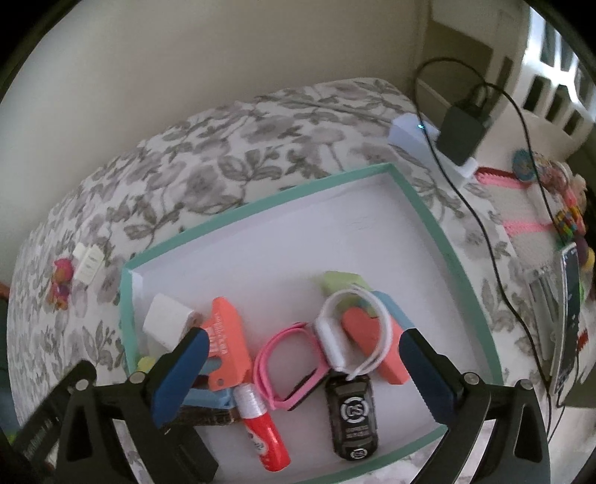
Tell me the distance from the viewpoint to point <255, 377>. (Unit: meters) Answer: Approximately 0.147 m.
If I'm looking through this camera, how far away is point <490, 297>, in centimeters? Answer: Approximately 16.7 cm.
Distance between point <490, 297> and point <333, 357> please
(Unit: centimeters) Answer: Approximately 17.1 cm.
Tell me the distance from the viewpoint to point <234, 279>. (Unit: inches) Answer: Approximately 7.7 in.
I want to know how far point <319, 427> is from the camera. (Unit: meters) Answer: Approximately 0.143 m.
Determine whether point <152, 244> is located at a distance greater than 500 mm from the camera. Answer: No.
